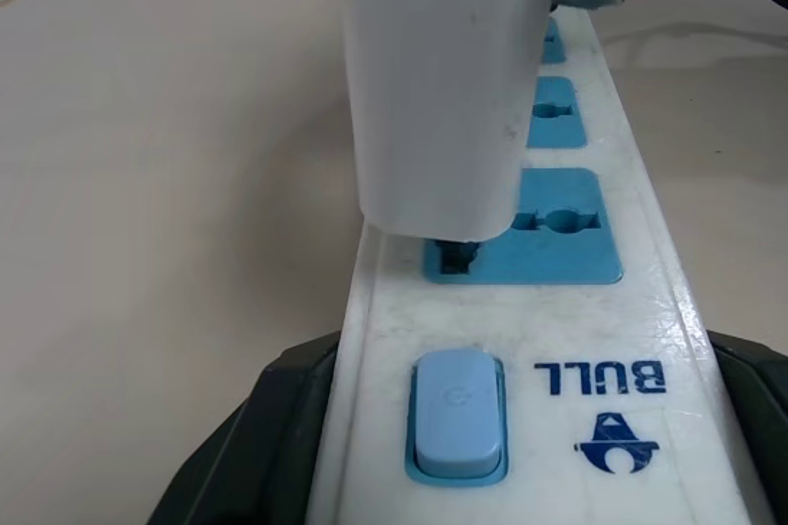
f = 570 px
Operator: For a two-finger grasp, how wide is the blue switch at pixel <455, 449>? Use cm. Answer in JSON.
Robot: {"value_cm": 1.2}
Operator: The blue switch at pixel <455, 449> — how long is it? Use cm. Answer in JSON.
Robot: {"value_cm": 1.9}
